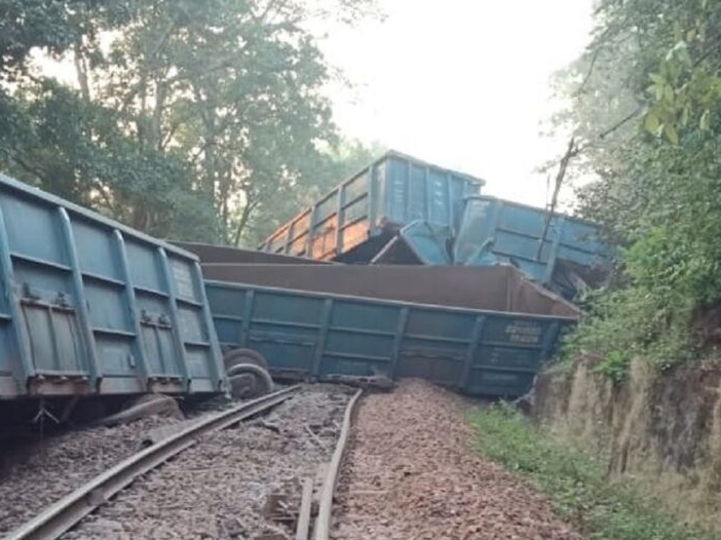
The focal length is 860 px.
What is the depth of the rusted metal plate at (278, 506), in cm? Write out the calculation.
Endpoints: (261, 508), (297, 508)
Actual size ~ 25.4 cm
Size in pixels = 297 - 261 = 36 px
Depth = focal length * actual size / size in pixels = 860 * 25.4 / 36 = 606.8 cm
